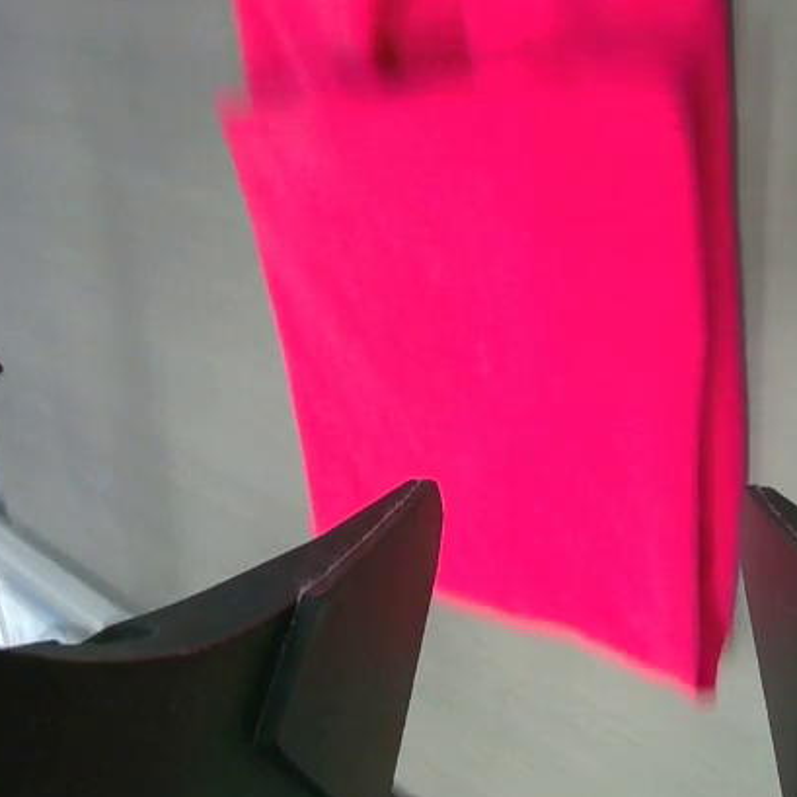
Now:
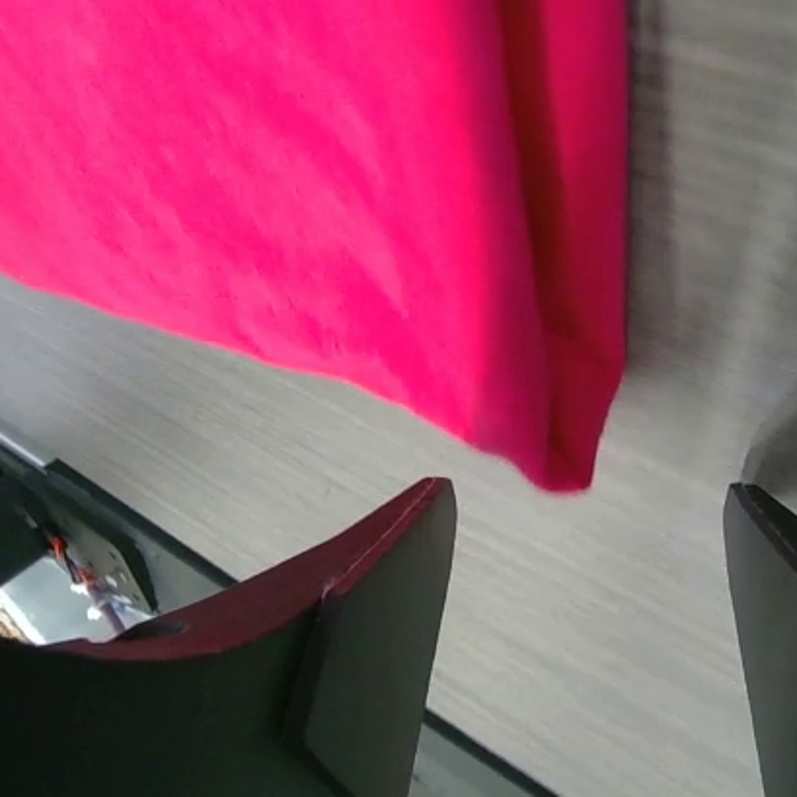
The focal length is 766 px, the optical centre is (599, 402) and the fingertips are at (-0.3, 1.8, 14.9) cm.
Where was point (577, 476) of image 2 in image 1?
[709, 686]
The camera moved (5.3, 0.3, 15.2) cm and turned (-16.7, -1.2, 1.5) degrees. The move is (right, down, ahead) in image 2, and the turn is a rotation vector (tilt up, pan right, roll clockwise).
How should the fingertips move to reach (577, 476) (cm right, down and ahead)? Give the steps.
Match in image 1: (709, 686)
Lens distortion: small
With the camera's turn undone = (709, 686) rotated by (16.7, 1.2, -1.5) degrees = (723, 448)
Shift in x = 723 - 577 = 146 px
Pixels from centre = 723 - 599 = 124 px
Depth = (focal length · move right - pixels from centre · move ahead) / shift = (766 · 5.3 - 124 · 15.2) / 146 = (4059.8 - 1884.8) / 146 = 2175 / 146 = 14.9 cm
Right of the camera = (x - centre x) · depth / focal length = (577 - 599) · 14.9 / 766 = -0.4 cm
Down from the camera = (y - centre y) · depth / focal length = (476 - 402) · 14.9 / 766 = 1.4 cm
Offset = (right, down, depth) - fingertips = (-0.4, 1.4, 14.9) - (-0.3, 1.8, 14.9) = (-0.1, -0.4, 0.0) cm
Would the fingertips close on that exact spot? yes
